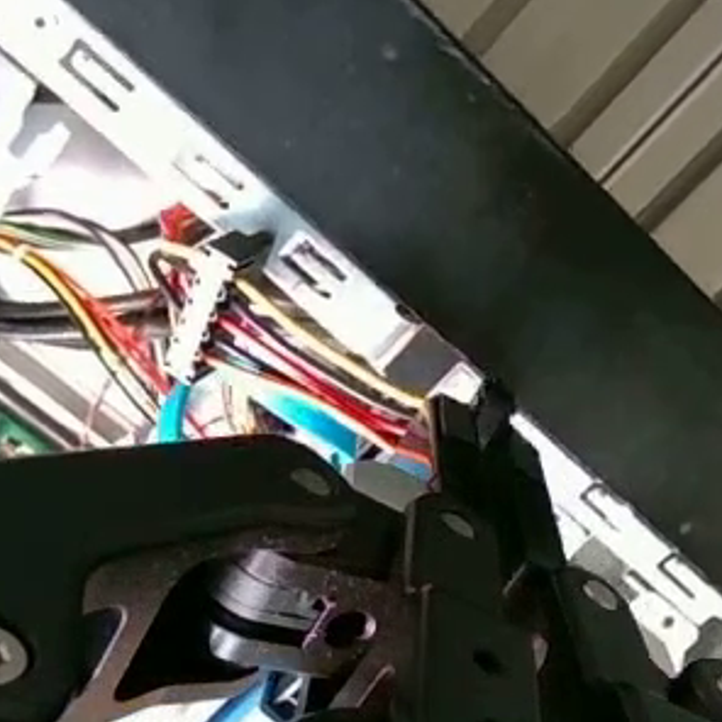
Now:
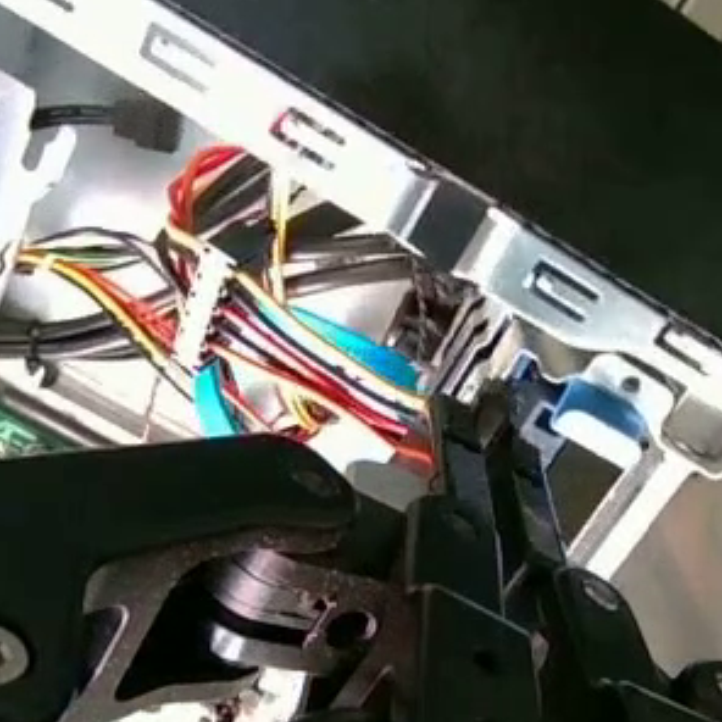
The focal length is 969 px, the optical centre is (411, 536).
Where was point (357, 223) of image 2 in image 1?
hidden
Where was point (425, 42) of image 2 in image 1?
[434, 217]
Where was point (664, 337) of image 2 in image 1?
[588, 495]
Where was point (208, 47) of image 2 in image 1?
[237, 173]
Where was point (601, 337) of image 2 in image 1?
hidden
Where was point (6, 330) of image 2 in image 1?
out of view
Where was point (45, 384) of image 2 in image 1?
out of view
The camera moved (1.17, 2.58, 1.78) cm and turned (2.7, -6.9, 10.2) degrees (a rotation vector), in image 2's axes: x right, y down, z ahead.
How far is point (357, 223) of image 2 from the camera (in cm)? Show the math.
Match in image 1: hidden, so can't triangulate
Depth by eye ≈ 24.9 cm
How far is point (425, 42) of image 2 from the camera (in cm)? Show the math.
Match in image 1: (434, 217)
Lens distortion: small
Without the rotation = (434, 217) rotated by (-2.7, 6.9, -10.2) degrees = (497, 255)
Shift in y = 255 - 42 = 213 px
Pixels from centre = 255 - 536 = -281 px
Depth = (focal length * move down - pixels from centre * move ahead) / shift = (969 * 2.58 - (-281) * 1.78) / 213 = (2500.02 - (-500.18)) / 213 = 3000.2 / 213 = 14.1 cm
